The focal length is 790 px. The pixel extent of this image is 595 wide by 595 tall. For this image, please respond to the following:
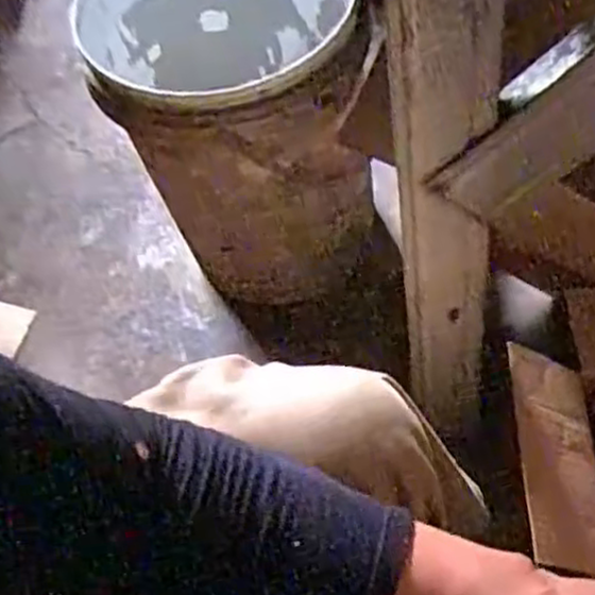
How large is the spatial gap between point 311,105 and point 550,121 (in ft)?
1.096

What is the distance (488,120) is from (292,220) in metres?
0.428

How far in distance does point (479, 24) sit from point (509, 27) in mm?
19

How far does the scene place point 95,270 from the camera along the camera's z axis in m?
1.170

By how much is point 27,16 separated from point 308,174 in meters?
0.759

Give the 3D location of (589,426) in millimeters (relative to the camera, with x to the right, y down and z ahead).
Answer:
(298, 131, 766)

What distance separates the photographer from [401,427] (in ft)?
1.505

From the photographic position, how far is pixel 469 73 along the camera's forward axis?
1.786 feet

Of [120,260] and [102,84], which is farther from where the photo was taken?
[120,260]

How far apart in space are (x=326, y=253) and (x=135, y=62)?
0.305 meters

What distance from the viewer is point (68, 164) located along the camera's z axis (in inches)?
49.61

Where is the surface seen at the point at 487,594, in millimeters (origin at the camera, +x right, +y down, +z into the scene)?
(92, 144, 359)

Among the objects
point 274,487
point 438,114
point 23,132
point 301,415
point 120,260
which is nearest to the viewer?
point 274,487

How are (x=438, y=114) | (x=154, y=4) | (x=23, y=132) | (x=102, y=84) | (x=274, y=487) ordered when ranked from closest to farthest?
(x=274, y=487) < (x=438, y=114) < (x=102, y=84) < (x=154, y=4) < (x=23, y=132)

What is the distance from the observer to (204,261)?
1040 millimetres

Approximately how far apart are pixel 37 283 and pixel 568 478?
77.8 cm

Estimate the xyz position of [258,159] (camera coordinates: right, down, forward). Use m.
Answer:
(-0.036, -0.140, 0.882)

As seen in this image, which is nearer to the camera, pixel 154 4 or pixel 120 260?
pixel 154 4

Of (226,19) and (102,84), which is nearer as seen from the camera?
(102,84)

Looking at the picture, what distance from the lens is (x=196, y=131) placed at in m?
0.838

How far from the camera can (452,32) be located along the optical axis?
0.523m

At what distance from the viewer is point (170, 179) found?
92.4cm

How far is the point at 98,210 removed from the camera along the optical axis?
1.212 meters
